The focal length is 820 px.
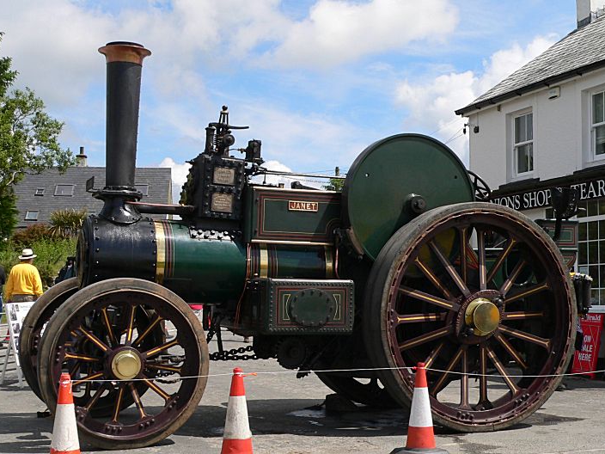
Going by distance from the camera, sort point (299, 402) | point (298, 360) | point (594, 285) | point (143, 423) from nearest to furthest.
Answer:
1. point (143, 423)
2. point (298, 360)
3. point (299, 402)
4. point (594, 285)

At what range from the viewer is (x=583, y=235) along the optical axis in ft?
46.4

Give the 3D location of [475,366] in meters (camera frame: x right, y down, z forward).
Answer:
(1.62, 1.30, 7.59)

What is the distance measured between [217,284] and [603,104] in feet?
32.3

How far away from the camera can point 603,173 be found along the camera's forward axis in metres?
13.3

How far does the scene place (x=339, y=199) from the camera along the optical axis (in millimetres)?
7379

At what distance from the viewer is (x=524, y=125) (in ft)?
53.4

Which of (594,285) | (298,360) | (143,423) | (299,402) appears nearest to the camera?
(143,423)

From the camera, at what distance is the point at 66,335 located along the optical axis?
6.06 metres

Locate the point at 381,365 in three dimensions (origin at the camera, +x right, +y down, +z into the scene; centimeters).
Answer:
(65, 115, 676)

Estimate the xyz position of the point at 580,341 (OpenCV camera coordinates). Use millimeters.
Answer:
(3385, 1397, 9891)

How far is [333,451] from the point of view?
6.21 metres

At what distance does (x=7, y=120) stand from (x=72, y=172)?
23427 millimetres

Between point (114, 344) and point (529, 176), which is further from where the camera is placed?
point (529, 176)

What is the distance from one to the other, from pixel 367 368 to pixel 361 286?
744 millimetres

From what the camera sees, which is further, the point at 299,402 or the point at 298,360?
the point at 299,402

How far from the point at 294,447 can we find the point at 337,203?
2209 millimetres

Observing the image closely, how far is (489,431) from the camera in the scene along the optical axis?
699cm

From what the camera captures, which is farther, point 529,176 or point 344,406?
point 529,176

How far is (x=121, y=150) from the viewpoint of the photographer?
6905 millimetres

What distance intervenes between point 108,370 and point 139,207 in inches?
60.5

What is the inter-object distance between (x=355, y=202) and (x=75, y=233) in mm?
29341

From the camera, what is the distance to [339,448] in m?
6.34
